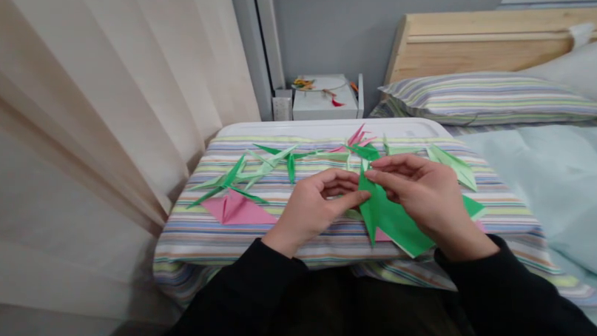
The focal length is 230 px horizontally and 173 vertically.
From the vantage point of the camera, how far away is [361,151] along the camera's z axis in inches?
15.69

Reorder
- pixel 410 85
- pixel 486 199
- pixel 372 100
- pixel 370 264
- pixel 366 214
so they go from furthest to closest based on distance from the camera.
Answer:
1. pixel 372 100
2. pixel 410 85
3. pixel 370 264
4. pixel 486 199
5. pixel 366 214

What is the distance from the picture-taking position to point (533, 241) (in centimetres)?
29.4

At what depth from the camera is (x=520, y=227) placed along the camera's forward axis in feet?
0.975

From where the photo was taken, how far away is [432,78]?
82.9 centimetres

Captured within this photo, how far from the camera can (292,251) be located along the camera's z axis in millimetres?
253

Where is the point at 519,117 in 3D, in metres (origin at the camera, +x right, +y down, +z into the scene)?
(0.786, -0.240, 0.808)

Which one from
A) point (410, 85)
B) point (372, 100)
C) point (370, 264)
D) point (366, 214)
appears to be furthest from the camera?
point (372, 100)

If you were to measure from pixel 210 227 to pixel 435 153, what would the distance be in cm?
38.6

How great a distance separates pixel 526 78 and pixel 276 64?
912 millimetres

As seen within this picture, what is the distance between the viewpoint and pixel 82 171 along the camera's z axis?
0.237m

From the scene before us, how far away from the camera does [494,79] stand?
77.6 cm

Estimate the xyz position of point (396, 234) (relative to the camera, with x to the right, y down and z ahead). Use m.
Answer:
(0.121, 0.109, 0.286)

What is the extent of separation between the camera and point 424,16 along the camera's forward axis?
3.019 ft

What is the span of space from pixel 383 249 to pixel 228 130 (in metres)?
0.434

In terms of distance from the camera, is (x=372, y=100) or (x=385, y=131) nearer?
(x=385, y=131)

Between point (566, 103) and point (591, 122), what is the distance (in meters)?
0.246

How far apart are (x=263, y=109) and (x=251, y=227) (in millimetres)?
755

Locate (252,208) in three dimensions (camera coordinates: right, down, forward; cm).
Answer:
(-6.4, 7.5, 33.3)

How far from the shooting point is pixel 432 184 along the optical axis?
0.232 m

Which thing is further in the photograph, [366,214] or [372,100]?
[372,100]

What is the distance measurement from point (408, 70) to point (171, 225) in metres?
1.234
